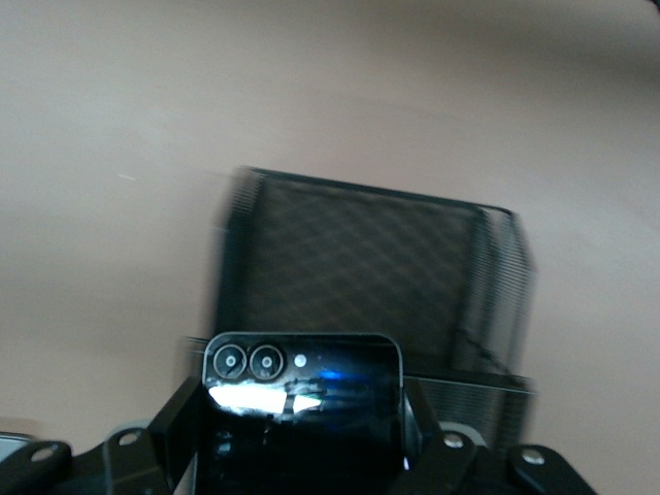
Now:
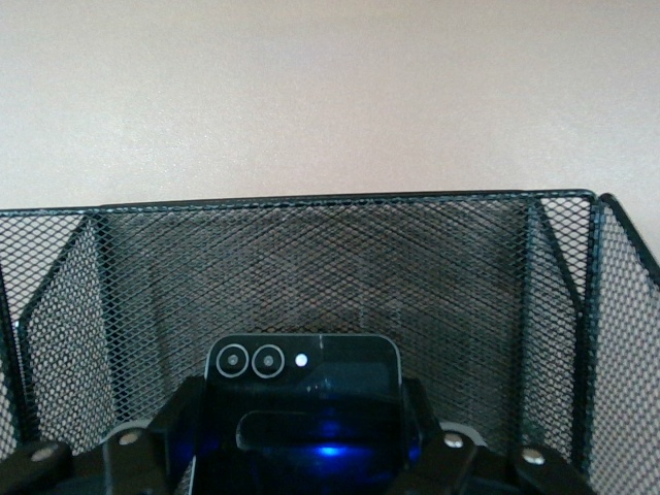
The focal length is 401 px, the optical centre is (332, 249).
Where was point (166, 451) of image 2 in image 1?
on the gripper
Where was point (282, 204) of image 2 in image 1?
[373, 190]
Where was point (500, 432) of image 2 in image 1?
[449, 332]
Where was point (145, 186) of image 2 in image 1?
[289, 167]
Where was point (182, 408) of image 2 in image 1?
on the gripper
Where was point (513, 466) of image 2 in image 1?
on the gripper
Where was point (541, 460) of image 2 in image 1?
on the gripper
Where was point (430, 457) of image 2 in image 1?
on the gripper
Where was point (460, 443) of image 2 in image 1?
on the gripper
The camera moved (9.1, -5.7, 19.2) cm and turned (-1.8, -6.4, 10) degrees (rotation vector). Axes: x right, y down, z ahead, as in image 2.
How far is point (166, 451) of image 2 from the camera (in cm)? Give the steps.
Match in image 1: it moves with the camera, so can't triangulate
Estimated depth ~ 11.6 cm
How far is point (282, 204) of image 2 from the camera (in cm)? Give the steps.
Match in image 1: (373, 190)
Lens distortion: small
With the camera's turn undone = (373, 190) rotated by (1.8, 6.4, -10) degrees = (407, 166)
Shift in x = 407 - 282 = 125 px
Pixels from centre = 407 - 332 = 75 px
Depth = (focal length * move right - pixels from centre * move ahead) / shift = (401 * 9.1 - 75 * 19.2) / 125 = (3649.1 - 1440) / 125 = 2209.1 / 125 = 17.7 cm
